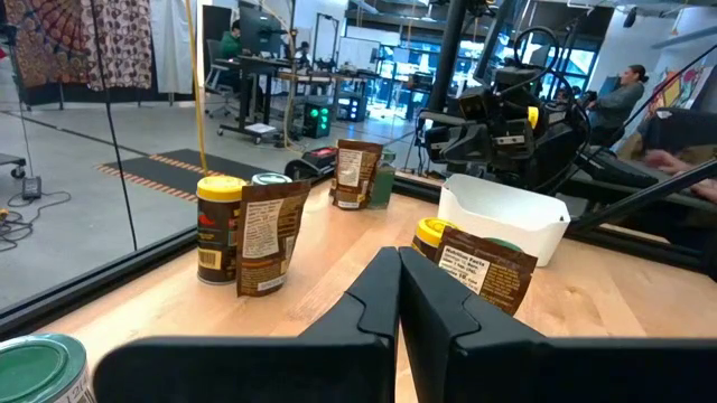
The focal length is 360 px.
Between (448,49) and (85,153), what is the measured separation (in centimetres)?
338.9

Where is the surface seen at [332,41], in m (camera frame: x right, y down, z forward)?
(-0.381, -2.128, 4.703)

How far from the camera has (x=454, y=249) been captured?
30.1 centimetres

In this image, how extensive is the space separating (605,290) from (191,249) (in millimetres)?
563

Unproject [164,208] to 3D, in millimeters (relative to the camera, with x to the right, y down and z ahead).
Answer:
(-1313, 21, 2403)

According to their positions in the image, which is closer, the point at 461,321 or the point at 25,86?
the point at 461,321

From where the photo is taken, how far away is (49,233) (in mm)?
1923

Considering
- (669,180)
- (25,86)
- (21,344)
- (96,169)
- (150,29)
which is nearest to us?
(21,344)

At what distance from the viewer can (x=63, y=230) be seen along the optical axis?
1.98 meters

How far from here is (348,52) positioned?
4.79 metres

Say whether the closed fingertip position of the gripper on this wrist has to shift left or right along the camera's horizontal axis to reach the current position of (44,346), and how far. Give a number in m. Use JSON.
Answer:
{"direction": "left", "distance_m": 0.144}

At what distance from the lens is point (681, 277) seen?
1.966 feet

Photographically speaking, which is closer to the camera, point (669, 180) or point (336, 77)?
point (669, 180)

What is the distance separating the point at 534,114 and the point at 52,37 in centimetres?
498.9

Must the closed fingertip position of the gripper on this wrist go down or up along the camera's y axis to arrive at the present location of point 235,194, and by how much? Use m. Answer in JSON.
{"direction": "up", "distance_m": 0.030}

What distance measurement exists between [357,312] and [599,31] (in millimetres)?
6110

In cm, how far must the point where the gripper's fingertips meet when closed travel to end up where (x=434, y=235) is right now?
22.5

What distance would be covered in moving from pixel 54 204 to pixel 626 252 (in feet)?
9.40

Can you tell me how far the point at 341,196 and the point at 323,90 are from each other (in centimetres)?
439.7

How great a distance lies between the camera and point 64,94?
4069mm

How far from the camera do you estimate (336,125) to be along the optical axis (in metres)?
4.78

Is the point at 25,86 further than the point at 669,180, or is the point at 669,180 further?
the point at 25,86

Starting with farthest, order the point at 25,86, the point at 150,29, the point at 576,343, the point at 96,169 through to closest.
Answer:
1. the point at 150,29
2. the point at 25,86
3. the point at 96,169
4. the point at 576,343

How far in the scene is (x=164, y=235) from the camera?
2.07 m

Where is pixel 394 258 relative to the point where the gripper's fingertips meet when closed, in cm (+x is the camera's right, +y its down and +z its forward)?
(-0.1, -0.5, -1.4)

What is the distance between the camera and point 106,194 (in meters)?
2.47

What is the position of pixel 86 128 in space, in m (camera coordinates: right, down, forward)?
(-2.878, -0.812, 3.764)
